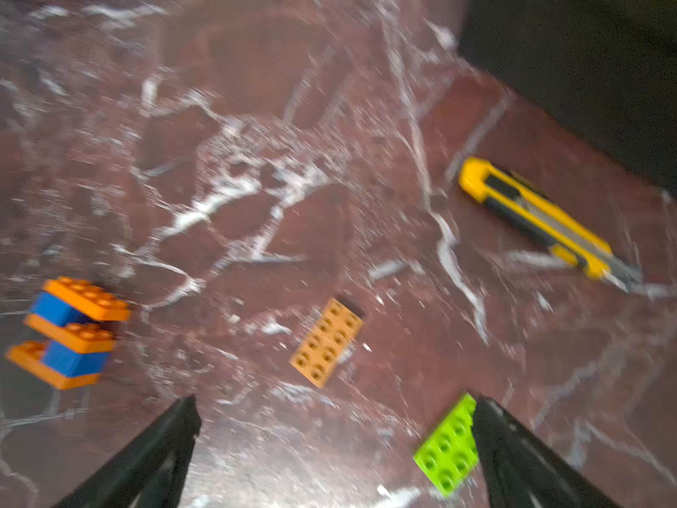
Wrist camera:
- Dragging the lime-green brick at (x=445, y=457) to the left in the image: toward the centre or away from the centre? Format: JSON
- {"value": "toward the centre"}
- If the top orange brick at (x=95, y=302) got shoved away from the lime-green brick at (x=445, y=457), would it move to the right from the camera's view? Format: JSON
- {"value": "no"}
